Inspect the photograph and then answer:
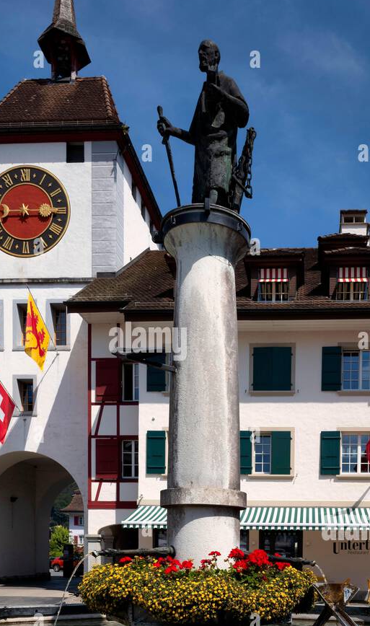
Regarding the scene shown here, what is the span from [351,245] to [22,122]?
13594 millimetres

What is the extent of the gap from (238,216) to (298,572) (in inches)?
181

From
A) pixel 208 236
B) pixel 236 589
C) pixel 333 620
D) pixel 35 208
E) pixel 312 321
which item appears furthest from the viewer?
pixel 35 208

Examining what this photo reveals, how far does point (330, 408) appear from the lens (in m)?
26.4

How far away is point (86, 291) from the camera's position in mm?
29325

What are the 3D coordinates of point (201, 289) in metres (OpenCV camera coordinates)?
(0.21, -0.29, 10.24)

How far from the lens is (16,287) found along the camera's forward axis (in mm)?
30901

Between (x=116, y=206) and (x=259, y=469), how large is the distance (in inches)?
468

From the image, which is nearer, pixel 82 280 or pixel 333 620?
pixel 333 620

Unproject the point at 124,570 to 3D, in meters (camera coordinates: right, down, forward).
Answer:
(-0.70, 3.00, 9.08)

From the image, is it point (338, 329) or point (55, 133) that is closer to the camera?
point (338, 329)

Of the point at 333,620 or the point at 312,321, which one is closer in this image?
the point at 333,620

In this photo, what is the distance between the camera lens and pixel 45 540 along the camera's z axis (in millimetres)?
37950

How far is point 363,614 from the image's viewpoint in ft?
43.5

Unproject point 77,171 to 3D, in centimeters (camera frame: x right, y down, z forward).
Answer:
(-423, -555, 3176)

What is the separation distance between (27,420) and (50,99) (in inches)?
550

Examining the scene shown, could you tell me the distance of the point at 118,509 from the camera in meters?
28.0

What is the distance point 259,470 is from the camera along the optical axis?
86.7ft

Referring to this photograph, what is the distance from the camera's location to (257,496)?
2615 cm

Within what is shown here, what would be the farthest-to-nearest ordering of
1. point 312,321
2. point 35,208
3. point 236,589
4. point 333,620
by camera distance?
point 35,208 → point 312,321 → point 333,620 → point 236,589

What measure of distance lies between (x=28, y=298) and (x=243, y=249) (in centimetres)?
2020

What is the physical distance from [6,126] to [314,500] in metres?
18.4

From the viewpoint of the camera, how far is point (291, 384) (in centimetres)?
2659
